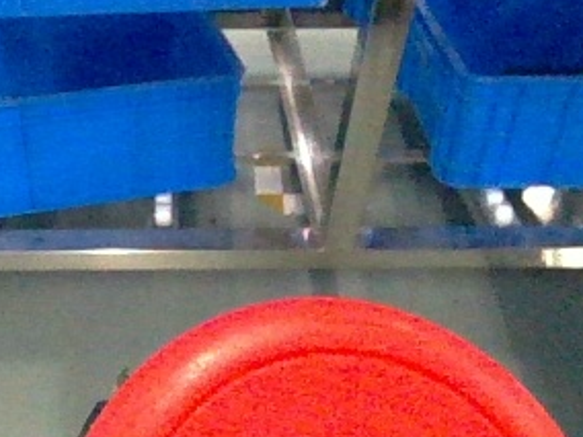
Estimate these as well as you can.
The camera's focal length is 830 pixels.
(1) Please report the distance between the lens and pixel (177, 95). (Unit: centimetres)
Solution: 101.5
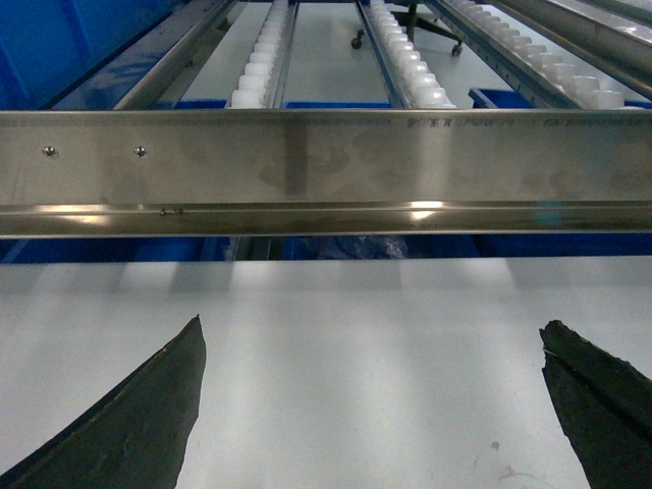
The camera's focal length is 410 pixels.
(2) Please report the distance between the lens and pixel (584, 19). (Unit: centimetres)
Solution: 50.3
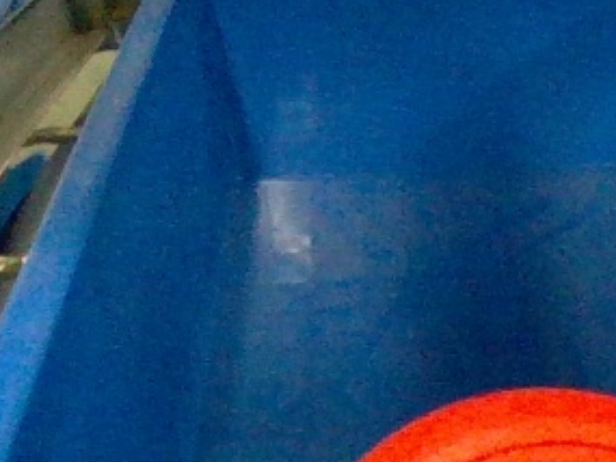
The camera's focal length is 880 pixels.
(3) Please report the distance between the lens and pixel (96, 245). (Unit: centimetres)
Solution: 31.4
